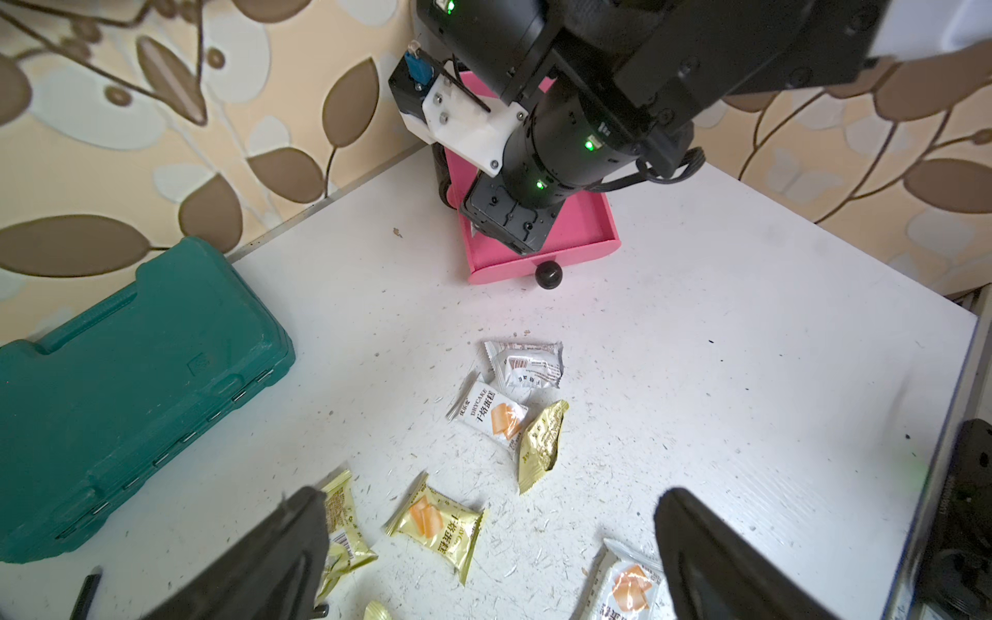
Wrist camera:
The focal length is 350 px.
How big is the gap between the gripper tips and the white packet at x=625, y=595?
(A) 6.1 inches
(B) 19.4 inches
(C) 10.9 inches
(C) 10.9 inches
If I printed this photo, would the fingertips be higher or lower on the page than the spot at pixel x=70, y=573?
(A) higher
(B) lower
(A) higher
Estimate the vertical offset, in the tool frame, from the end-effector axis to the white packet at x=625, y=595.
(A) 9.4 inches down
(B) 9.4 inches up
(A) 9.4 inches down
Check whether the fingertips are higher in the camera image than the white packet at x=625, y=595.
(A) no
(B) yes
(B) yes
